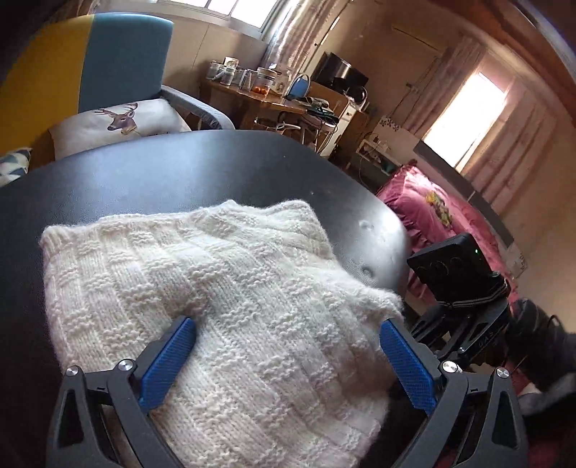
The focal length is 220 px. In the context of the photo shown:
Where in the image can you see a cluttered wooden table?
[270,97]

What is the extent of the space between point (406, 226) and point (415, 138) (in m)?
2.057

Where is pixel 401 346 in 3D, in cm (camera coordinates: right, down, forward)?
(5.4, 4.5, 8.9)

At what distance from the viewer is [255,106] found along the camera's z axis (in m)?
0.913

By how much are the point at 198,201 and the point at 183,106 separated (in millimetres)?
636

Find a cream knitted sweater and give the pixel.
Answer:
(223, 281)

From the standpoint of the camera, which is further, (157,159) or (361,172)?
(361,172)

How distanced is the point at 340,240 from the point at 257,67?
1.589 m

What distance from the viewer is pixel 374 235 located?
434 mm

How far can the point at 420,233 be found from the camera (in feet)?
2.722

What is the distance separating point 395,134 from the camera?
2.206 m

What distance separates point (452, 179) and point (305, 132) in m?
1.918

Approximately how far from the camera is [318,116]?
1505 millimetres

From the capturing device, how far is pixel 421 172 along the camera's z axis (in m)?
2.164

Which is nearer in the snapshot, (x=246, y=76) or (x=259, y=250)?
(x=259, y=250)

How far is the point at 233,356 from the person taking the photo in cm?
10.9

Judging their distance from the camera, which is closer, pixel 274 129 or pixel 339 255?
pixel 339 255

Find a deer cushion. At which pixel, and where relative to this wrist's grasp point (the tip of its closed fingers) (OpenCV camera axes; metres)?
(119, 122), offset (-0.525, -0.437, 0.320)

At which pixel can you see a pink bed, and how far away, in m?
(432, 212), 0.847 m

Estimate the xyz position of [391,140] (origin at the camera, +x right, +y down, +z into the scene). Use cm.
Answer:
(126.6, -136.3, 225.2)

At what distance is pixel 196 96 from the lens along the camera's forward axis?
102.5 centimetres
